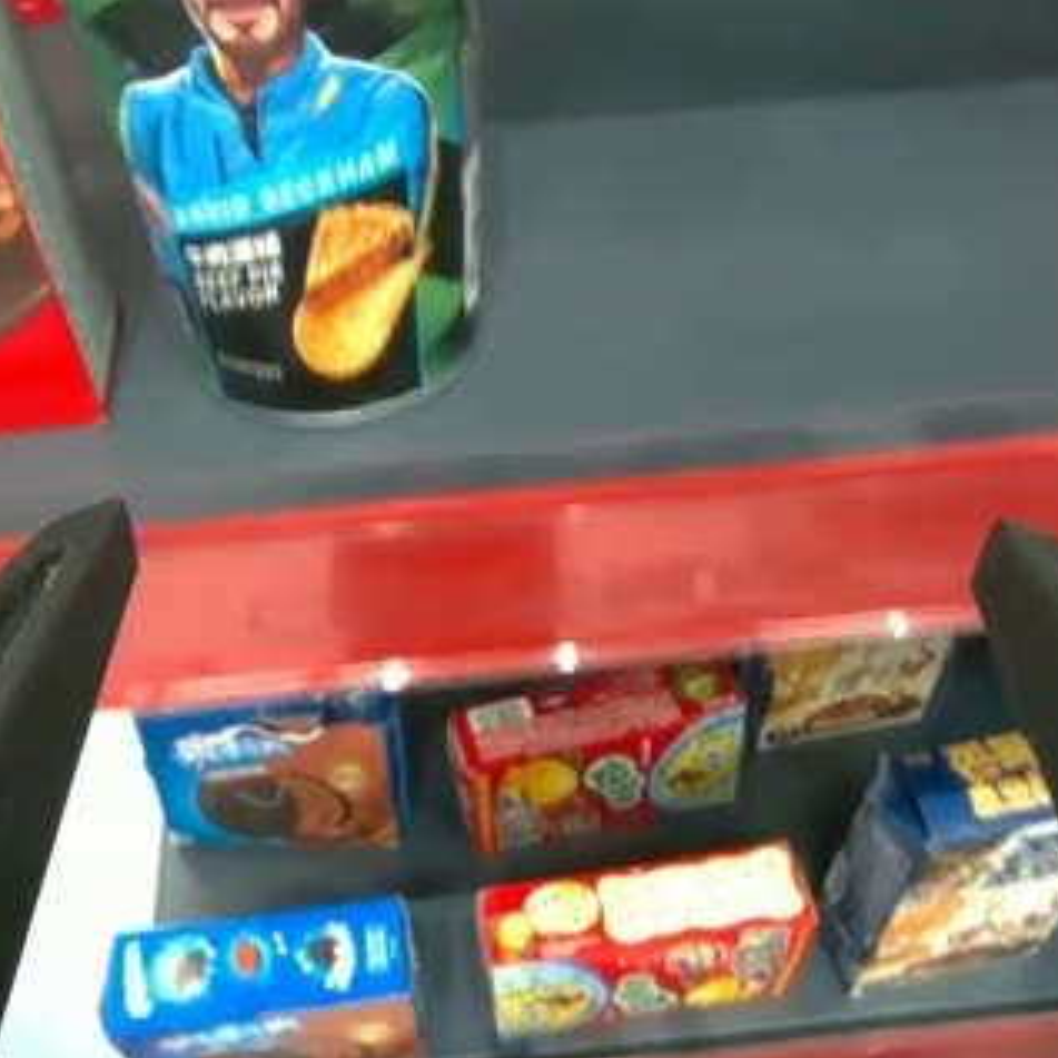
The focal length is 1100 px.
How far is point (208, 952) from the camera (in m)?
0.483
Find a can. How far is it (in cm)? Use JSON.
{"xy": [285, 98], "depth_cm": 18.5}
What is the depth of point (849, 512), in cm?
22.3
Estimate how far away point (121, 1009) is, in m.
0.471
